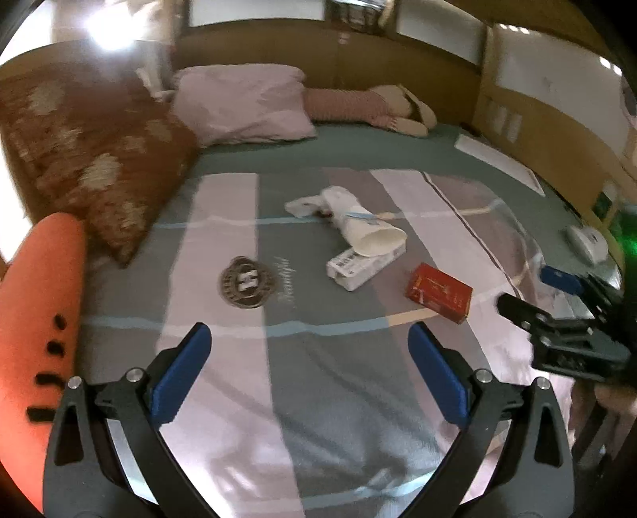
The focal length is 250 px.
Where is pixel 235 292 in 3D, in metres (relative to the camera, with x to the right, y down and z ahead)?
(-0.094, 0.045, 0.302)

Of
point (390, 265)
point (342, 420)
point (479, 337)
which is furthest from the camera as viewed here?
point (390, 265)

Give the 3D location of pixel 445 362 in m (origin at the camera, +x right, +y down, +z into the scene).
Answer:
(0.051, 0.039, 0.076)

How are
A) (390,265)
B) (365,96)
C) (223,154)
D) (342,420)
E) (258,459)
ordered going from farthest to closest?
(365,96)
(223,154)
(390,265)
(342,420)
(258,459)

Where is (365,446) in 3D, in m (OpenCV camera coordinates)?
(0.055, 0.181, 0.178)

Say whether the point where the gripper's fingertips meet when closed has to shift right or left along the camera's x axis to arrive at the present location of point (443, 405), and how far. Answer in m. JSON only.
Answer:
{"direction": "right", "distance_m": 0.050}

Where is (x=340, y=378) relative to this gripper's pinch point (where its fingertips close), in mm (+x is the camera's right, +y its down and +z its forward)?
(33, 91, 102)

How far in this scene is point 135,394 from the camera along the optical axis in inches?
2.12

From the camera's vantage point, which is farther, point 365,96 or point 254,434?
point 365,96

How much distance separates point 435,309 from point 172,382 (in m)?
0.313

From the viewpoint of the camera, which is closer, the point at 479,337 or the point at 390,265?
the point at 479,337

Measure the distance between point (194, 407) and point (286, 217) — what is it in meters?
0.324

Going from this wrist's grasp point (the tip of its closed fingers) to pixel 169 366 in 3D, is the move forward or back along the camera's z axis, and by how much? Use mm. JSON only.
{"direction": "back", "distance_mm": 58}

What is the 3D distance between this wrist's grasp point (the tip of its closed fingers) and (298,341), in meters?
0.143

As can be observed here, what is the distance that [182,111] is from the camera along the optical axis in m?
0.588

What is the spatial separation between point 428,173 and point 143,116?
2.344ft

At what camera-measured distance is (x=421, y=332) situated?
9.9 centimetres

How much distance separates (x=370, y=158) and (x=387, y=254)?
409mm

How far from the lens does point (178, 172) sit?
17.95 inches

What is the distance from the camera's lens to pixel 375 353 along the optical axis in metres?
0.254

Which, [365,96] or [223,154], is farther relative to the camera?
[365,96]

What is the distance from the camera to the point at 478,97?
44.41 inches

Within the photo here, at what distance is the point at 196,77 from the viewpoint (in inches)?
24.22

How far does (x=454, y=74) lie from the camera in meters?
1.026

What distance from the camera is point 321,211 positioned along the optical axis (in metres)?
0.400

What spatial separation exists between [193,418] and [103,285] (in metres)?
0.256

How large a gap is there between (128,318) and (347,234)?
1.049ft
